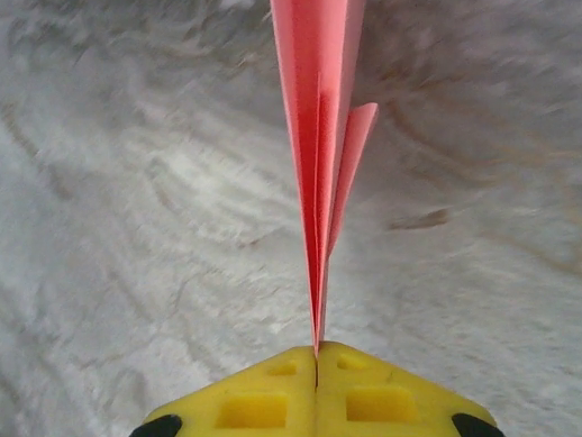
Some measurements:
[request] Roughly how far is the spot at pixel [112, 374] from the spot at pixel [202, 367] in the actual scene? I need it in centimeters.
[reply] 6.7 centimeters.
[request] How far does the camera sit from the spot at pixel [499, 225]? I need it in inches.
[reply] 5.9 inches.
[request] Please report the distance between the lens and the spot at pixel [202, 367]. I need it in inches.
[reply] 8.5 inches.
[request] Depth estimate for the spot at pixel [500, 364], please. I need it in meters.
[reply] 0.147 meters.
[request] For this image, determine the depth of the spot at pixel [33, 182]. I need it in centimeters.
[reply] 30.6 centimeters.
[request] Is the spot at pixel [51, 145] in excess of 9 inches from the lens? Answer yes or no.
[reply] Yes.
